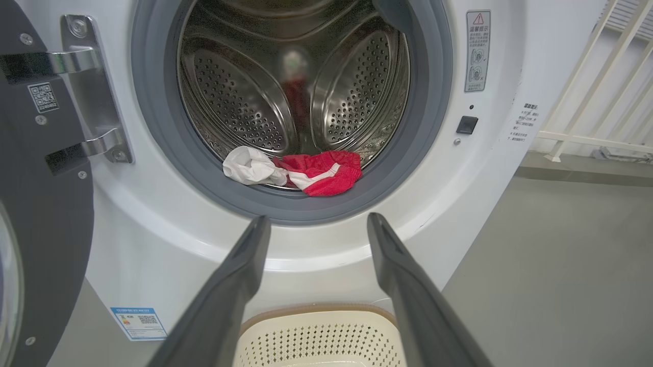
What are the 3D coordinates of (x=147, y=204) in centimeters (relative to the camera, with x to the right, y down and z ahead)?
(-22.7, 1.1, 30.7)

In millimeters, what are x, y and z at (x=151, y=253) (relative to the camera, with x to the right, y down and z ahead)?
(-239, 79, 329)

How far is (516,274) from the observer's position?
0.82m

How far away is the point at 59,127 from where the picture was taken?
0.633ft

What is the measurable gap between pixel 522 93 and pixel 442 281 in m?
0.31

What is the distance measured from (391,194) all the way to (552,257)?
1.01m

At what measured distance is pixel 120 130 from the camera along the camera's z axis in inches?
9.88

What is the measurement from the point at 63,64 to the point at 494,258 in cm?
111.1

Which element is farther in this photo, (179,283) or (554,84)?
(179,283)

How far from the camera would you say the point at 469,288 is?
0.73m

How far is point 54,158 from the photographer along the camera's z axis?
0.665 feet

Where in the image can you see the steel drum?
[240, 102]

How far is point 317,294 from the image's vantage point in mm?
448

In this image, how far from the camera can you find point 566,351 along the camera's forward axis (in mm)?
614

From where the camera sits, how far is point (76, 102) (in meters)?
0.21

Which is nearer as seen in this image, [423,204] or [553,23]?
[553,23]

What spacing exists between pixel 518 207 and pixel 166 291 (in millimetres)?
1471
